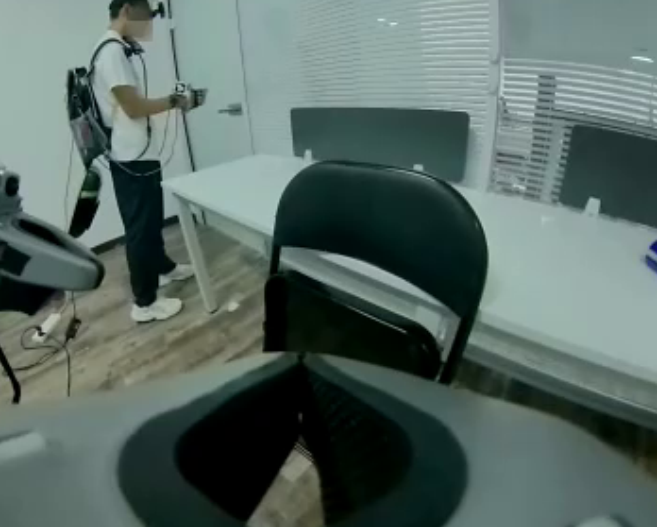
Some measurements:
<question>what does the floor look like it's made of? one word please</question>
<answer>wood</answer>
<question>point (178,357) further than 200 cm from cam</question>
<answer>no</answer>
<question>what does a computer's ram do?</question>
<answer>holds data for short-term use</answer>
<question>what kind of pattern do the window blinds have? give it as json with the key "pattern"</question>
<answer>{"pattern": "horizontal stripes"}</answer>
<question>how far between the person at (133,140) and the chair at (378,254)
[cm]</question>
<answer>It comes to 125 cm.</answer>
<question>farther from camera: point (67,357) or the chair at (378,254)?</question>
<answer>The more distant is point (67,357).</answer>
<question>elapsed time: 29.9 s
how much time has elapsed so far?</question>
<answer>29.9 s have elapsed so far.</answer>
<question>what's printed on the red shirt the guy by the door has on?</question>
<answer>his shirt is actually white, not red.</answer>
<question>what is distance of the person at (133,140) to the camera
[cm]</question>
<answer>Around 105 cm.</answer>
